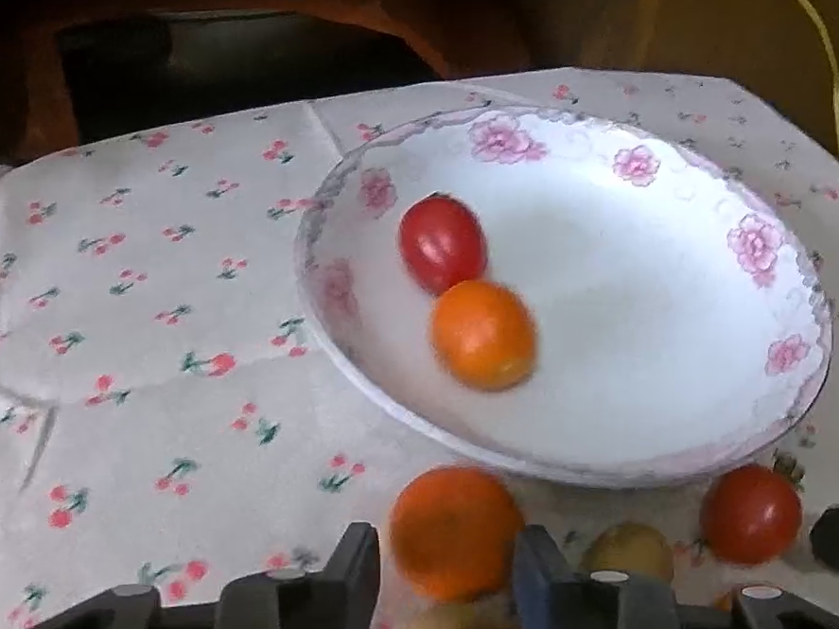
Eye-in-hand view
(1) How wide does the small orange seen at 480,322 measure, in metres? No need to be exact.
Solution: ~0.03 m
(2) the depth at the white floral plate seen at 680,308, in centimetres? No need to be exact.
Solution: ~25 cm
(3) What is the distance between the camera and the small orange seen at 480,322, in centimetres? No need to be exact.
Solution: ~20 cm
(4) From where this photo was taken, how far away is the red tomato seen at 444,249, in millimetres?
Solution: ~232 mm
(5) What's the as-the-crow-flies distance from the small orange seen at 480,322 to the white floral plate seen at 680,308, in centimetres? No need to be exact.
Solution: ~9 cm
